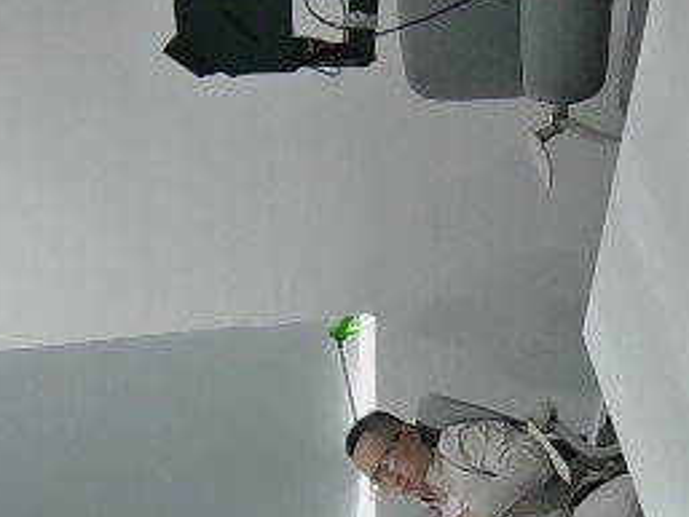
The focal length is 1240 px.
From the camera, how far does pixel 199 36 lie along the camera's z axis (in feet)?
4.39

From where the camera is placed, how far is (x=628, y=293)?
5.340 feet

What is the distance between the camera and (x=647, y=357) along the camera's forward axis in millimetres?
1572

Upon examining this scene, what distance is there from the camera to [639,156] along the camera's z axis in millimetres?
1538

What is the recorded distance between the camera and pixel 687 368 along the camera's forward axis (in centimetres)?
142.1

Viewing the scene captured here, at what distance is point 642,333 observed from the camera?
1578 mm

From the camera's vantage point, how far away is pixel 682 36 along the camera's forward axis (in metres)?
1.36

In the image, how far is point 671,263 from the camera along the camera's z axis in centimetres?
145.7
